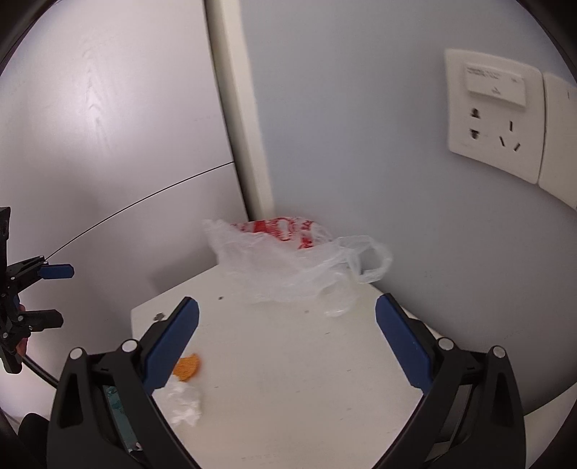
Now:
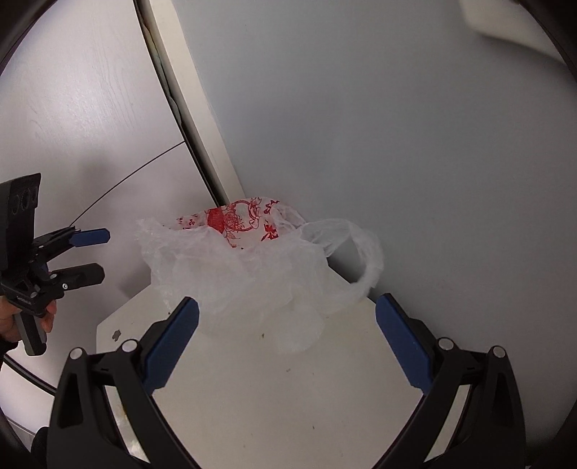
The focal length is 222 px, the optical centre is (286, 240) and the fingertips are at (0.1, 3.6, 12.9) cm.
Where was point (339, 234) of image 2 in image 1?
[360, 245]
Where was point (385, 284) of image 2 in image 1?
[391, 280]
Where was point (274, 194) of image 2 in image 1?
[307, 216]
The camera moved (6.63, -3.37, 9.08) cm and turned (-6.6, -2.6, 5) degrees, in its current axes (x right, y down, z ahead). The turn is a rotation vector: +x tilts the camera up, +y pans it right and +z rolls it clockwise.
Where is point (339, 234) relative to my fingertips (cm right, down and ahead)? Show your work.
In image 1: (360, 245)
Lens distortion: too large to triangulate
Depth ≈ 21.1 cm
Right of the camera = (x - centre x) × depth / focal length = (339 - 286) × 21.1 / 222 = 5.0 cm
Down from the camera = (y - centre y) × depth / focal length = (234 - 240) × 21.1 / 222 = -0.6 cm
From the fingertips = (right, down, depth) - fingertips = (5.0, -0.6, 21.1) - (0.1, 3.6, 12.9) = (4.9, -4.2, 8.2) cm
If I closed now, would that point be between the fingertips? no
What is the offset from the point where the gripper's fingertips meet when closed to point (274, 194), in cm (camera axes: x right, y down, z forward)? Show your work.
In image 1: (307, 216)
Lens distortion: small
With the camera's turn undone = (307, 216) rotated by (6.6, 2.6, -5) degrees = (314, 187)
Shift in x = 314 - 274 = 40 px
Pixels from centre = 314 - 286 = 28 px
Depth = (focal length × move right - pixels from centre × move ahead) / shift = (222 × 6.63 - 28 × 9.08) / 40 = (1471.86 - 254.24) / 40 = 1217.62 / 40 = 30.4 cm
Right of the camera = (x - centre x) × depth / focal length = (274 - 286) × 30.4 / 222 = -1.6 cm
Down from the camera = (y - centre y) × depth / focal length = (194 - 240) × 30.4 / 222 = -6.3 cm
From the fingertips = (right, down, depth) - fingertips = (-1.6, -6.3, 30.4) - (0.1, 3.6, 12.9) = (-1.7, -9.9, 17.5) cm
If I closed now, would that point be between the fingertips? no
